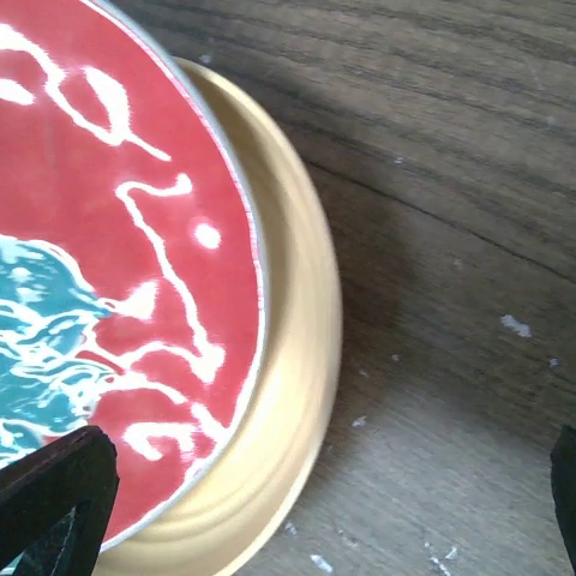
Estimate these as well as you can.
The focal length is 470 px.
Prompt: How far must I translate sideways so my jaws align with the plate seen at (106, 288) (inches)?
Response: 3.3 in left

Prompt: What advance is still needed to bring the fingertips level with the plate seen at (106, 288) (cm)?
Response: 8.3 cm

